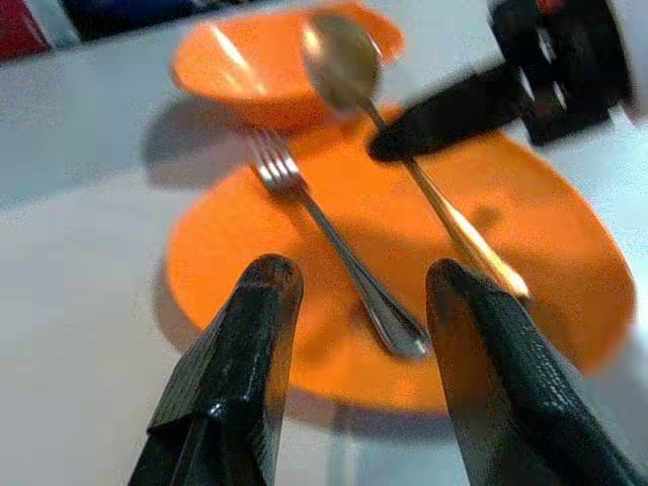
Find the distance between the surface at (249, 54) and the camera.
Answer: Looks like 389 millimeters.
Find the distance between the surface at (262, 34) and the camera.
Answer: Looks like 393 millimeters.
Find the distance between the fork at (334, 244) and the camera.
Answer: Looks like 232 millimeters.
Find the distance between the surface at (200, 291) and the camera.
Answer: Looks like 214 millimeters.
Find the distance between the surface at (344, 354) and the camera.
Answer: Looks like 184 millimeters.
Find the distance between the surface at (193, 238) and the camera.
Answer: Looks like 241 millimeters.
